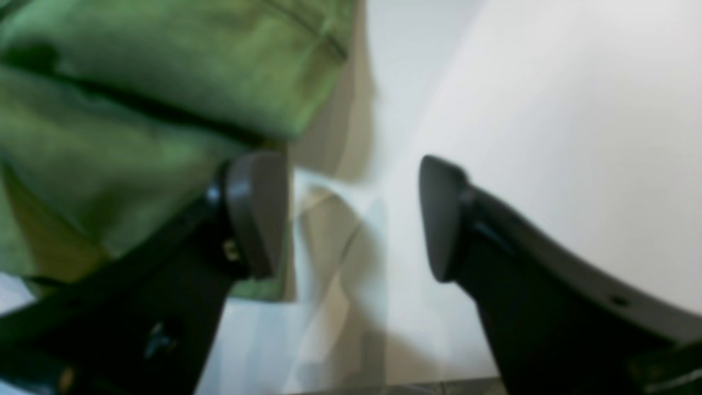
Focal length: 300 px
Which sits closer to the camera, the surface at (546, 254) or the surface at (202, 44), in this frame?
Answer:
surface at (546, 254)
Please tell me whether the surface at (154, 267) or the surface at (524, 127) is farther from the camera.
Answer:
surface at (524, 127)
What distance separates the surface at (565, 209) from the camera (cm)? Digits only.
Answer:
16
